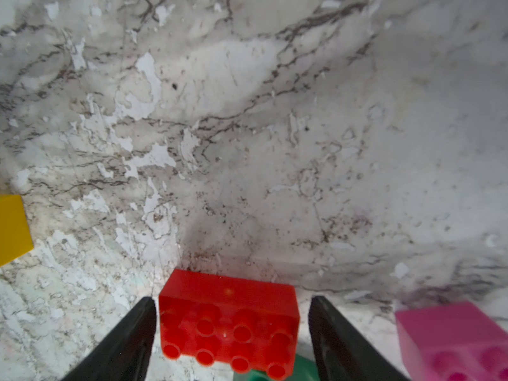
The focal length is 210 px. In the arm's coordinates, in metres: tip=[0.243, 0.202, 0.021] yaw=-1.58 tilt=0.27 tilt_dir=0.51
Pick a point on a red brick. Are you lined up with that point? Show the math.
Red brick: at (229, 326)
Going straight down, the gripper lands at: (227, 311)
Gap right in the image ≈ 0.001 m
Gap up in the image ≈ -0.006 m
Image right, in the arm's axes = (cos(yaw), sin(yaw)) = (cos(-1.58), sin(-1.58)) = (-0.009, -1.000)
Image up, in the arm's axes = (-sin(yaw), cos(yaw)) = (1.000, -0.009)
Move = gap right × image right + gap up × image up = 0.001 × (-0.009, -1.000) + (-0.006) × (1.000, -0.009) = (-0.006, -0.001) m
New position = tip + move = (0.243, 0.202) + (-0.006, -0.001) = (0.237, 0.201) m
Length of the move = √((-0.006)² + (-0.001)²) = 0.006 m
Lined up (within 0.02 m)? 0.006 < 0.02, so yes
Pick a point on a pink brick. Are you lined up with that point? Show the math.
Pink brick: at (457, 340)
Going straight down, the gripper lands at: (227, 311)
Gap right in the image ≈ 0.091 m
Gap up in the image ≈ -0.002 m
Image right, in the arm's axes = (cos(yaw), sin(yaw)) = (cos(-1.58), sin(-1.58)) = (-0.009, -1.000)
Image up, in the arm's axes = (-sin(yaw), cos(yaw)) = (1.000, -0.009)
Move = gap right × image right + gap up × image up = 0.091 × (-0.009, -1.000) + (-0.002) × (1.000, -0.009) = (-0.003, -0.091) m
New position = tip + move = (0.243, 0.202) + (-0.003, -0.091) = (0.240, 0.111) m
Length of the move = √((-0.003)² + (-0.091)²) = 0.091 m
Lined up (within 0.02 m)? 0.091 ≥ 0.02, so no
